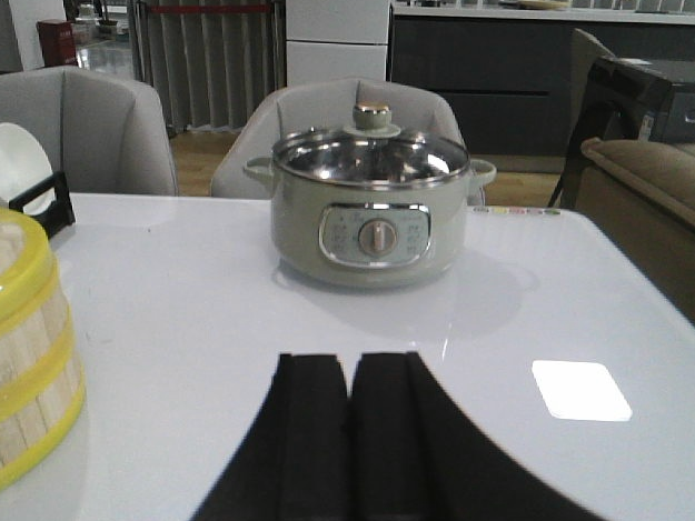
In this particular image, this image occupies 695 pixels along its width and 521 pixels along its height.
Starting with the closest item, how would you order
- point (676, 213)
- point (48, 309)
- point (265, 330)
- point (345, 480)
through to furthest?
1. point (345, 480)
2. point (48, 309)
3. point (265, 330)
4. point (676, 213)

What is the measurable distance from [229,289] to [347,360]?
0.186m

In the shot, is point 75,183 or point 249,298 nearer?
point 249,298

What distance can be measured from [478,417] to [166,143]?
0.724 m

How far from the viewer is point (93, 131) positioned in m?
0.978

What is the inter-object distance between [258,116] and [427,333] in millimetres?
594

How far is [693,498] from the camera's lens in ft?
1.322

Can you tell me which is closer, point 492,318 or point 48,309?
point 48,309

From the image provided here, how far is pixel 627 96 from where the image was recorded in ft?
6.001

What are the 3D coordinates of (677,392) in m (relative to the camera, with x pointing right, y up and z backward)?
(0.300, -0.120, -0.508)

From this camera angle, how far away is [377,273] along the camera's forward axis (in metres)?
0.600

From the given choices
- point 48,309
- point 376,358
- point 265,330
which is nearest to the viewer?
point 376,358

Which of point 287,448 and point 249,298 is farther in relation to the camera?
point 249,298

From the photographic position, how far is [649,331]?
1.954 ft

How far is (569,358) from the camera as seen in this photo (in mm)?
546

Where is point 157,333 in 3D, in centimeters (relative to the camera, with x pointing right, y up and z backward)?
(-19.2, -7.4, -55.7)

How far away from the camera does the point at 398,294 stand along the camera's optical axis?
640 mm

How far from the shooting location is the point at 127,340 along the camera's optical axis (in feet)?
1.784

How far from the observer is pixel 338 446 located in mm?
89

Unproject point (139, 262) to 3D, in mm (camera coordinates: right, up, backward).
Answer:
(-260, -3, -685)

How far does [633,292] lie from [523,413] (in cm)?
29.2

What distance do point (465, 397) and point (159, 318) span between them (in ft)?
1.056

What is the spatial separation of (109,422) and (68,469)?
0.048m
